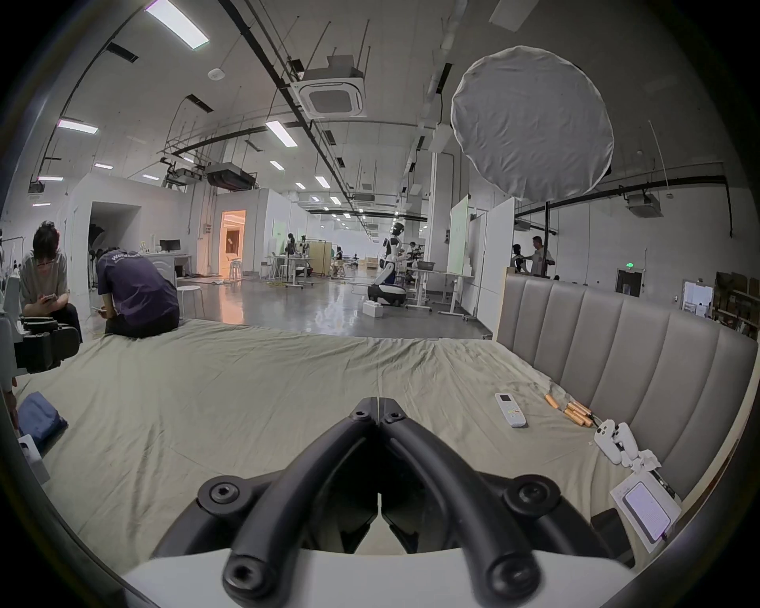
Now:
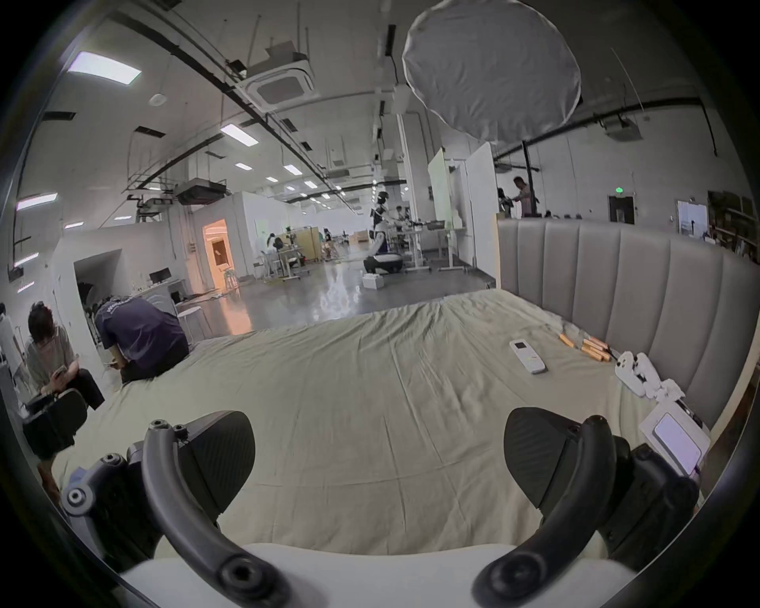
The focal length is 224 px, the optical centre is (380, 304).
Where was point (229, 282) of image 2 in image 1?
[233, 273]
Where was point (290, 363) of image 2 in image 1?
[275, 365]
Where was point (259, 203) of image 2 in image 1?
[282, 205]
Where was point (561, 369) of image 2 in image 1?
[541, 427]
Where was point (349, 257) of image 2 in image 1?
[355, 280]
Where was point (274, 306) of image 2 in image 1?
[271, 307]
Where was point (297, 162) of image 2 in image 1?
[328, 175]
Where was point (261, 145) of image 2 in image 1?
[299, 150]
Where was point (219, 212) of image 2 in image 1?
[242, 202]
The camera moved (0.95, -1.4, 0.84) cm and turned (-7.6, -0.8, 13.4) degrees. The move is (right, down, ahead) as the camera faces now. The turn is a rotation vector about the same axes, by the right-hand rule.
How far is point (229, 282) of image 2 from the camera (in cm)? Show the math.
In image 1: (233, 273)
Lens distortion: too large to triangulate
Depth by eye ≈ 563.1 cm
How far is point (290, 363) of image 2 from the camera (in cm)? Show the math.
In image 1: (275, 365)
Lens distortion: too large to triangulate
Depth by eye ≈ 68.2 cm
